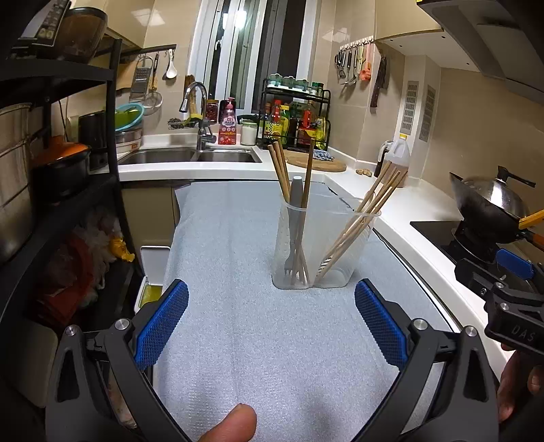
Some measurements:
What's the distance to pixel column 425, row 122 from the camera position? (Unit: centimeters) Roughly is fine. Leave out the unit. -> 74
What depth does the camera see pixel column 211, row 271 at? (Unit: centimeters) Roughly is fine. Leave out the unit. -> 35
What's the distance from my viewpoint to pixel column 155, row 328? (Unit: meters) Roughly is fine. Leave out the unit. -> 0.07
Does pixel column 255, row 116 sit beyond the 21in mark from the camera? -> yes
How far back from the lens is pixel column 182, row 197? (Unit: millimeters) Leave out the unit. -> 679
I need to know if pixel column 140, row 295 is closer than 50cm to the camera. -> no
